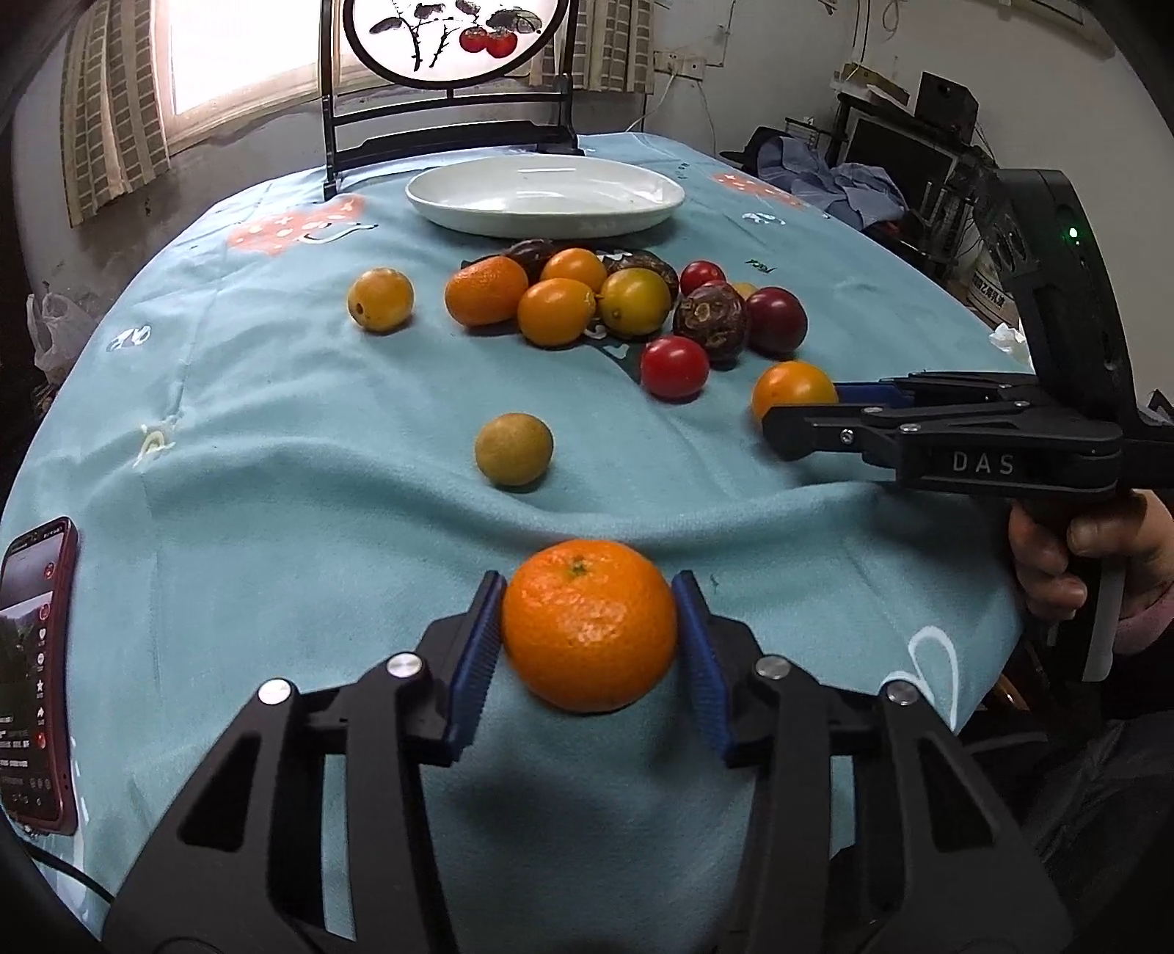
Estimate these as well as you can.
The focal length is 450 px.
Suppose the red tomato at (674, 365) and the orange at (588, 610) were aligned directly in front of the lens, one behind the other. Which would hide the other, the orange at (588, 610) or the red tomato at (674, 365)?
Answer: The orange.
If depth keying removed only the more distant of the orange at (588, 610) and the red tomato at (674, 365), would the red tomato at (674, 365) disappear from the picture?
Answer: Yes.
